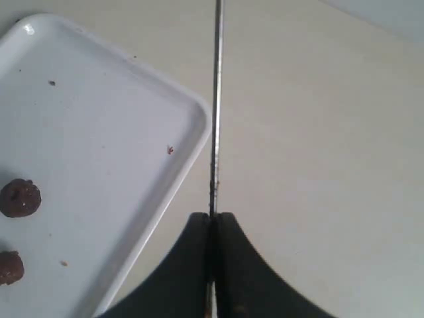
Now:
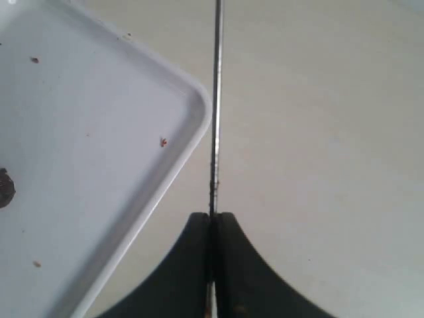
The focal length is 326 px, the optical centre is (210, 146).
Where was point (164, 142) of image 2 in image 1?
[171, 149]
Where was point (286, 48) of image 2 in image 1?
[276, 61]
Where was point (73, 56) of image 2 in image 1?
[86, 78]
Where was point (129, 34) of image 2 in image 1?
[135, 57]
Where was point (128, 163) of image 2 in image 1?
[139, 171]
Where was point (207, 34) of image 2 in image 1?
[204, 52]
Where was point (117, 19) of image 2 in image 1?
[124, 43]
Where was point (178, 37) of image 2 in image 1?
[178, 56]
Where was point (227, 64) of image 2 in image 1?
[223, 79]
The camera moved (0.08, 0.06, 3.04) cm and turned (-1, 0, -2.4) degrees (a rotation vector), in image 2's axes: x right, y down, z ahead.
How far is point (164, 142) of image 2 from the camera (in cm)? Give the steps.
In image 1: (171, 149)
Lens distortion: small
With the camera's turn undone = (171, 149) rotated by (1, 0, 2.4) degrees = (171, 142)
Parallax in x = 171 - 164 = 7 px, too small to triangulate
Estimated depth ≈ 25.0 cm
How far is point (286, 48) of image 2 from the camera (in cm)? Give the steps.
In image 1: (276, 61)
Lens distortion: small
With the camera's turn undone = (276, 61) rotated by (1, 0, 2.4) degrees = (280, 58)
Parallax in y = 58 - 48 = 10 px
Pixels from centre = 58 - 146 = -88 px
Depth = (focal length × move down - pixels from centre × move ahead) / parallax = (326 × 0.06 - (-88) × 3.04) / 10 = (19.56 - (-267.52)) / 10 = 287.08 / 10 = 28.7 cm
